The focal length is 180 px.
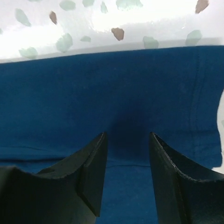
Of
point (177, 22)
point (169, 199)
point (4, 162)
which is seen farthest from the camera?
point (4, 162)

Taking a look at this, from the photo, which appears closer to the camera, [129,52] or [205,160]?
[129,52]

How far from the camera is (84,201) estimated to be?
0.075 m

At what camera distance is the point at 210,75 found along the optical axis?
14.5 cm

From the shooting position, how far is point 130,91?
15.6 centimetres

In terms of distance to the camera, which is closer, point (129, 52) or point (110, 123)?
point (129, 52)

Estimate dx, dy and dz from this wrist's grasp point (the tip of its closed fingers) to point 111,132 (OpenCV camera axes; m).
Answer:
(-0.013, -0.001, 0.024)

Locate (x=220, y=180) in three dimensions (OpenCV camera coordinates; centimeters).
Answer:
(2.4, 1.5, 3.8)

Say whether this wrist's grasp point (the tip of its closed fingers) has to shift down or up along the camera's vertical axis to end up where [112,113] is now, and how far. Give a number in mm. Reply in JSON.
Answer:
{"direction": "up", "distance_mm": 19}

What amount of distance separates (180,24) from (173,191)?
0.419ft

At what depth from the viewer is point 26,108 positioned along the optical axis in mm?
170

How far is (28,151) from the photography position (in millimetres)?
185

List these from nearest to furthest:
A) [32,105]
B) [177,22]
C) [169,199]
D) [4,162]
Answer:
[169,199]
[177,22]
[32,105]
[4,162]

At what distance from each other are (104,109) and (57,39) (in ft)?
0.225

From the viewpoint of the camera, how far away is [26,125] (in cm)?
17.5

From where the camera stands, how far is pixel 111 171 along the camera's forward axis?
192 mm

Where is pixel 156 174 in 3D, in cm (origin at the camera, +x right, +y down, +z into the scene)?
(2.6, 3.7, 10.5)

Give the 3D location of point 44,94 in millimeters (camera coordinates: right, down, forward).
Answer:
(-57, -15, 164)

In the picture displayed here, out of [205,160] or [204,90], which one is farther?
[205,160]

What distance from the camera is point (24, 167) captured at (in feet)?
0.628

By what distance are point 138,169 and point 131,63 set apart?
108mm

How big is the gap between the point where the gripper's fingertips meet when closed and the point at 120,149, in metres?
0.035

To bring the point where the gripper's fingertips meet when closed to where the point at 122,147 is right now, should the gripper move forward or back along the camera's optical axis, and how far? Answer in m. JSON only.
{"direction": "forward", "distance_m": 0.029}

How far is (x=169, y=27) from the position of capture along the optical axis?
14.2 centimetres

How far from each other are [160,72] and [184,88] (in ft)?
0.082

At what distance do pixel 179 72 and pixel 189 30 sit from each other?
0.112 ft

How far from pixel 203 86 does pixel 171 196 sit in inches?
4.39
